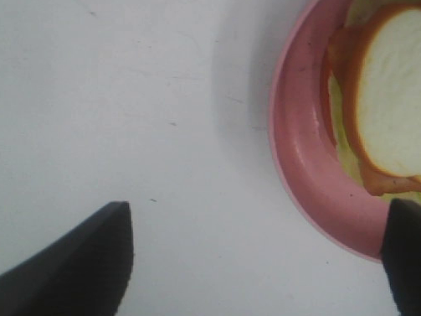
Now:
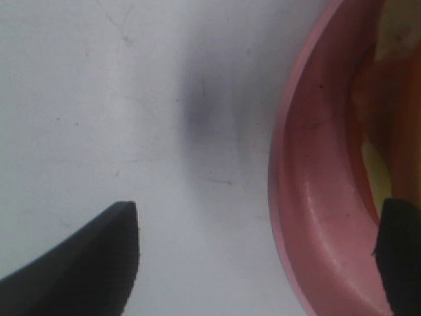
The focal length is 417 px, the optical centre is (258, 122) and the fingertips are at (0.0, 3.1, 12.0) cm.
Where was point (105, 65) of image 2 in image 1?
[175, 11]
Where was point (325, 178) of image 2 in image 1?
[303, 104]
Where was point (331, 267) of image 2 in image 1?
[299, 165]
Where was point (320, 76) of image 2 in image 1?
[308, 37]
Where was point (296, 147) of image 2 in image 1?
[288, 82]
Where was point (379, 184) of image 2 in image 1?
[335, 104]
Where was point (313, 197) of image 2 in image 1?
[294, 117]
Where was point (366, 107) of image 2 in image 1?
[334, 54]
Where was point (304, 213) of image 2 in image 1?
[287, 127]
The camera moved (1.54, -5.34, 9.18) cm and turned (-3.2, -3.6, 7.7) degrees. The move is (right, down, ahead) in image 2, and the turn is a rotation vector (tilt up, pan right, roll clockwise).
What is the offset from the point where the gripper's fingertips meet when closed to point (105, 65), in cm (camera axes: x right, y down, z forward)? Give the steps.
Match in image 1: (175, 11)
Lens distortion: small
Without the rotation = (175, 11) rotated by (3.2, 3.6, -7.7) degrees = (185, -2)
Disparity in x = 185 - 105 = 80 px
Pixels from centre = 185 - 258 = -73 px
Depth = (focal length * move right - pixels from centre * move ahead) / disparity = (417 * 1.54 - (-73) * 9.18) / 80 = (642.18 - (-670.14)) / 80 = 1312.32 / 80 = 16.4 cm
Right of the camera = (x - centre x) * depth / focal length = (105 - 258) * 16.4 / 417 = -6.0 cm
Down from the camera = (y - centre y) * depth / focal length = (65 - 122) * 16.4 / 417 = -2.2 cm
From the fingertips = (right, down, depth) - fingertips = (-6.0, -2.2, 16.4) - (0.0, 3.1, 12.0) = (-6.0, -5.3, 4.4) cm
Would closing now pinch that exact spot? no
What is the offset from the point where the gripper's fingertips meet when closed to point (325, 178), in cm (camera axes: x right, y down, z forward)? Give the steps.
Match in image 1: (303, 104)
Lens distortion: small
Without the rotation = (303, 104) rotated by (3.2, 3.6, -7.7) degrees = (325, 73)
Disparity in y = 73 - 178 = -105 px
Pixels from centre = 73 - 122 = -49 px
Depth = (focal length * move down - pixels from centre * move ahead) / disparity = (417 * (-5.34) - (-49) * 9.18) / (-105) = (-2226.78 - (-449.82)) / (-105) = -1776.96 / (-105) = 16.9 cm
Right of the camera = (x - centre x) * depth / focal length = (325 - 258) * 16.9 / 417 = 2.7 cm
Down from the camera = (y - centre y) * depth / focal length = (178 - 122) * 16.9 / 417 = 2.3 cm
From the fingertips = (right, down, depth) - fingertips = (2.7, 2.3, 16.9) - (0.0, 3.1, 12.0) = (2.7, -0.8, 4.9) cm
Would closing now pinch that exact spot? no
